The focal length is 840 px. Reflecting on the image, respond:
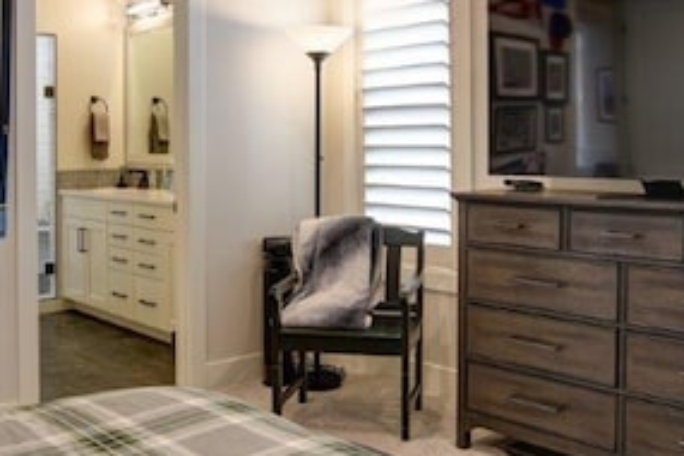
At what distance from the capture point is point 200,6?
14.0ft

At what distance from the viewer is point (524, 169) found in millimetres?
3603

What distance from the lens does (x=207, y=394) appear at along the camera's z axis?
218cm

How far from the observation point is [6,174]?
3.69 m

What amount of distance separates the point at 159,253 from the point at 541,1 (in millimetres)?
2958

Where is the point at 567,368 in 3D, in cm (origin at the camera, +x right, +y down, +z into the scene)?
(84, 51, 323)

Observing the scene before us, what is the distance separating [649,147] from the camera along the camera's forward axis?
3.16m

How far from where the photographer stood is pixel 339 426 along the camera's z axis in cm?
393

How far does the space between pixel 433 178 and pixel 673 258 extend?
5.23 ft

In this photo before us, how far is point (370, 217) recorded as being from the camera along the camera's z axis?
14.3 ft

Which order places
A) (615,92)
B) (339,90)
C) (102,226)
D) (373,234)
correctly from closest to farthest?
1. (615,92)
2. (373,234)
3. (339,90)
4. (102,226)

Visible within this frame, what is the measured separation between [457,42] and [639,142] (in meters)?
1.25

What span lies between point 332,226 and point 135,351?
1.98 metres

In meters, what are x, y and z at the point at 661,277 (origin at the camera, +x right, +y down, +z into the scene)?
(1.09, 0.16, 2.94)

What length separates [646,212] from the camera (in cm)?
295

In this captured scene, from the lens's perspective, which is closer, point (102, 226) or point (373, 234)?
point (373, 234)

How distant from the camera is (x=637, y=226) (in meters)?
3.00

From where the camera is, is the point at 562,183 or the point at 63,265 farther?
the point at 63,265

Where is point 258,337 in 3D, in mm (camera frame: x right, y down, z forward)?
(-460, 583, 4671)

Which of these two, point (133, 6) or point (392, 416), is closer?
point (392, 416)

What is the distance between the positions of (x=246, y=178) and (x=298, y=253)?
66 cm

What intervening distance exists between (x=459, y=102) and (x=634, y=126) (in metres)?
1.11

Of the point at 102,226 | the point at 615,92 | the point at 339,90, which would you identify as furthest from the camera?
the point at 102,226
